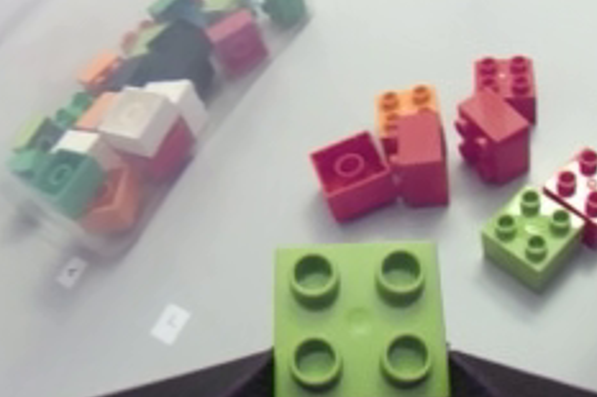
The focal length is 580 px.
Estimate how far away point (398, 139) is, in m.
0.259
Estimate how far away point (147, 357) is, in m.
0.257
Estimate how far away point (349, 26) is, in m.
0.378
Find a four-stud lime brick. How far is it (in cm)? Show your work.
Location: (357, 321)
Endpoints: (273, 327), (445, 322)
Size in pixels = sqrt((445 - 273)^2 + (327 - 322)^2) = 172 px
Actual size ≈ 3.0 cm
Distance from the camera = focal length * actual size / size in pixels = 580 * 3.0 / 172 = 10.1 cm
